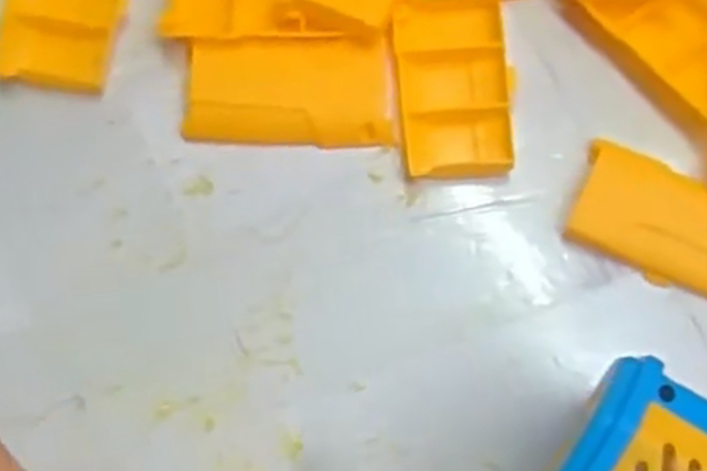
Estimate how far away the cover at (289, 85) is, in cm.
32.2
